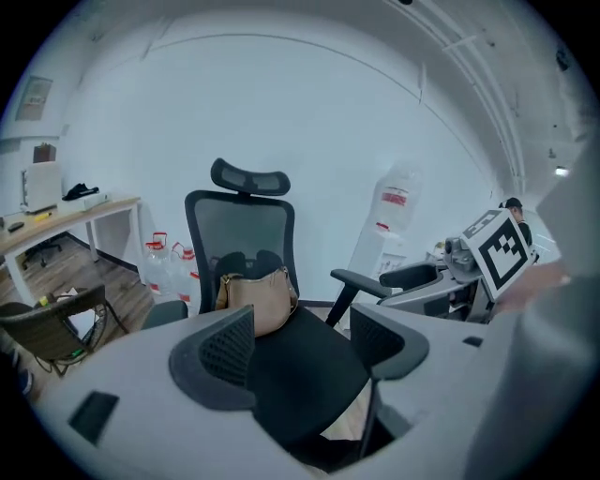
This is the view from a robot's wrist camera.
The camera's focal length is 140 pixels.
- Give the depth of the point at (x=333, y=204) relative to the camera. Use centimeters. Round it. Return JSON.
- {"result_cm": 96}
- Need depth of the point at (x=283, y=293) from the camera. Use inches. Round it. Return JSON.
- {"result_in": 22}
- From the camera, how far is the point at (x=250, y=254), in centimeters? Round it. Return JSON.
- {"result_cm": 59}
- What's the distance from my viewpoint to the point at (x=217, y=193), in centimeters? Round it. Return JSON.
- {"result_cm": 56}
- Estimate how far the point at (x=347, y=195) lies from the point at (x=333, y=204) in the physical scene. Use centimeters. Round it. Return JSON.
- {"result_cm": 12}
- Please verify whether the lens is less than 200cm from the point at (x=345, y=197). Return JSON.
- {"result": true}
